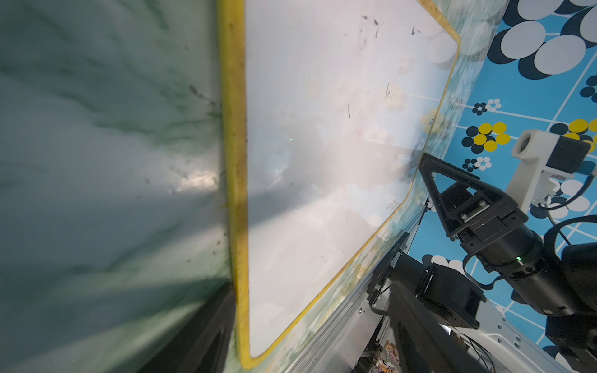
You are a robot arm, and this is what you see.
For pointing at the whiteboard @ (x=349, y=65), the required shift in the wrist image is up.
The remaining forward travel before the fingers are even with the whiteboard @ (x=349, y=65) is 5.1 cm.
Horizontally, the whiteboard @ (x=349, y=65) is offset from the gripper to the right.
